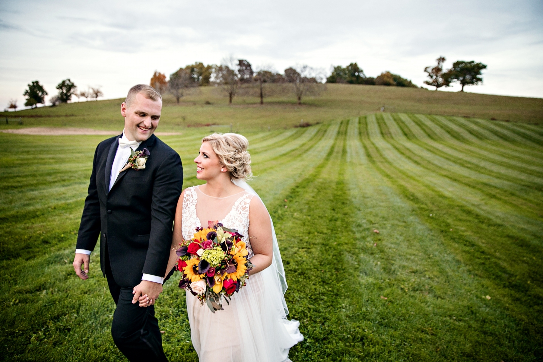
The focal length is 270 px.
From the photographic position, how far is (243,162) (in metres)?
2.94

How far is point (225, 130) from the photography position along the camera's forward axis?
33.8m

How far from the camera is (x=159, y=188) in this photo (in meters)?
2.51

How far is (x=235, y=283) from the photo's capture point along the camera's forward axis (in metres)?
2.25

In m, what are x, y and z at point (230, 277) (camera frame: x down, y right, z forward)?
(0.79, -0.34, 2.22)

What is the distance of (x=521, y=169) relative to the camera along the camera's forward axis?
645 inches

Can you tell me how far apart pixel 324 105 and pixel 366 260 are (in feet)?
176

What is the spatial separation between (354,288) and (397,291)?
2.51 ft

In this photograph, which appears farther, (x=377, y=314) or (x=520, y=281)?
(x=520, y=281)

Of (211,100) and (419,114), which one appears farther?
(211,100)

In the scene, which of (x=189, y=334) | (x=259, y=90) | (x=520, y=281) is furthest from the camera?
(x=259, y=90)

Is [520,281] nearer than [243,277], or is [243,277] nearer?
[243,277]

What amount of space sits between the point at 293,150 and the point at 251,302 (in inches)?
748

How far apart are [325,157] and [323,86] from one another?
4300cm

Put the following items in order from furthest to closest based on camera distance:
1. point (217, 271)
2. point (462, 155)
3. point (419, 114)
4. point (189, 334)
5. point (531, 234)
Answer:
point (419, 114) → point (462, 155) → point (531, 234) → point (189, 334) → point (217, 271)

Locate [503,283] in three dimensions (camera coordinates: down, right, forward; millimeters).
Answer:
(2049, 4624, 5383)

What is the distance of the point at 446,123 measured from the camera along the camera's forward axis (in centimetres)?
3666

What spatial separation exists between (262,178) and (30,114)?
53.3 meters

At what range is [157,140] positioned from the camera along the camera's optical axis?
2754 millimetres

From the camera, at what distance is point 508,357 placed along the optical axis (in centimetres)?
368

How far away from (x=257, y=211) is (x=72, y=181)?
976 cm

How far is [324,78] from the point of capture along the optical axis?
6028cm

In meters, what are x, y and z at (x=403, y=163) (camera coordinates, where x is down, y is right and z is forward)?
(-1.15, 8.73, 17.89)
